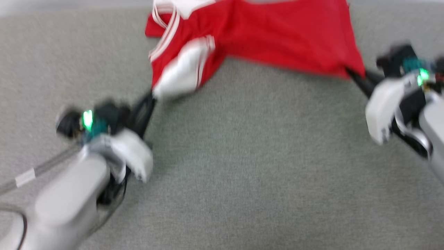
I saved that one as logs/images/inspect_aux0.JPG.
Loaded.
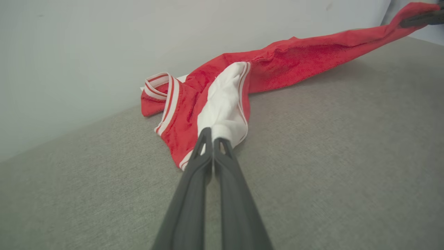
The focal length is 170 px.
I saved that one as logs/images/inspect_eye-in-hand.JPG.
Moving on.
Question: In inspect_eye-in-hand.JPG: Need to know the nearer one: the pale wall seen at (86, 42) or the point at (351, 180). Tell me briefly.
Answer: The point at (351, 180), by the look of it.

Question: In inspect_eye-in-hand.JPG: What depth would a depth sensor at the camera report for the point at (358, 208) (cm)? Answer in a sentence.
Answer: I'd say 14.7 cm.

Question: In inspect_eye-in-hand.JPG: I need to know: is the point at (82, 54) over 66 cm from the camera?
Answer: No.

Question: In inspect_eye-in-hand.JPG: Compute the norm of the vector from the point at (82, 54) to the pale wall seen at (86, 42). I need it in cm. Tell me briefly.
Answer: About 2.9 cm, straight-line.

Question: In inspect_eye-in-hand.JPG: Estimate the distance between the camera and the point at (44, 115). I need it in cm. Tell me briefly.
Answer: About 38.6 cm.

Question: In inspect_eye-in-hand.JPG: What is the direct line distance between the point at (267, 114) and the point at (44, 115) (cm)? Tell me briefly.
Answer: About 51.5 cm apart.

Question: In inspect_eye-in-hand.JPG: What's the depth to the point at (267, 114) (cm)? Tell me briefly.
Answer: Close to 24.4 cm.

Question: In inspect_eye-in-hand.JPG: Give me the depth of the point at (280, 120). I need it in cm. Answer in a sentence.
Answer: Its depth is about 23.3 cm.

